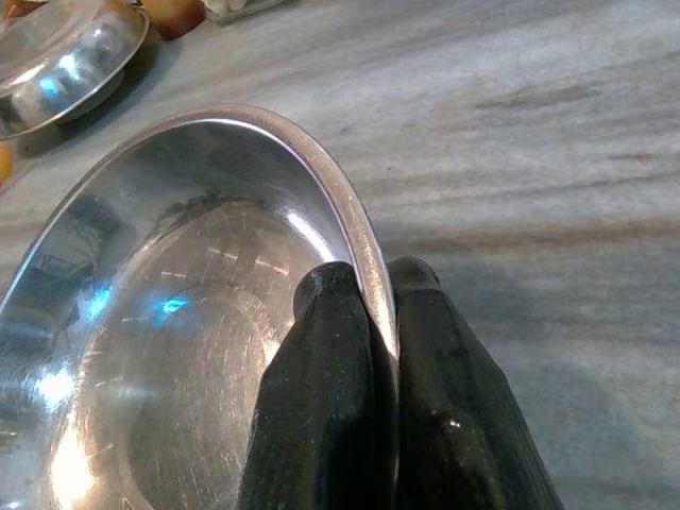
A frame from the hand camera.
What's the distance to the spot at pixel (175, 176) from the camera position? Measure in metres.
0.148 metres
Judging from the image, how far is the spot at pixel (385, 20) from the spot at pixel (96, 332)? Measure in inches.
8.0 inches
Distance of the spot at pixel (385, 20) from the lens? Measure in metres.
0.228 metres
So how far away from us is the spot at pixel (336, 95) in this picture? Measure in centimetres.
20.7 centimetres
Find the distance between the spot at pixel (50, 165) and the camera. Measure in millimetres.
290 millimetres
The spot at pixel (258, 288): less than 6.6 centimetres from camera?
no
